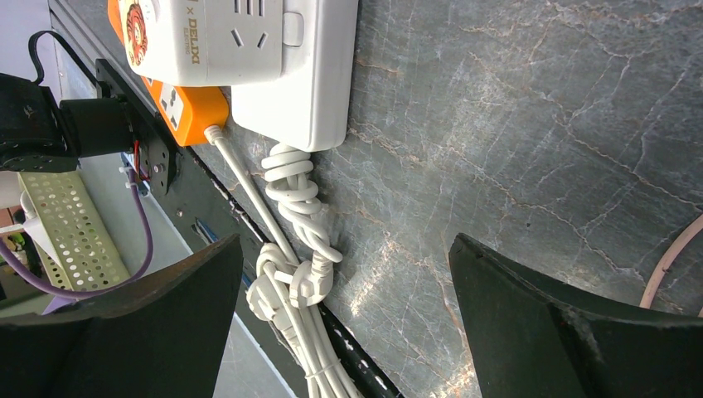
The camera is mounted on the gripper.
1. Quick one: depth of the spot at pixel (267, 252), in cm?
about 27.8 centimeters
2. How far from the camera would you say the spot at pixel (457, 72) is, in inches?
about 6.3 inches
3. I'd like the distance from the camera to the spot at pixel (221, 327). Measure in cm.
about 12.3 centimeters
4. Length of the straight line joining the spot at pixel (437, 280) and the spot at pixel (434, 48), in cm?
about 11.8 centimeters
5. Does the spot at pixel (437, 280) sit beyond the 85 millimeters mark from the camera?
yes
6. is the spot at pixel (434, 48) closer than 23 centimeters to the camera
yes
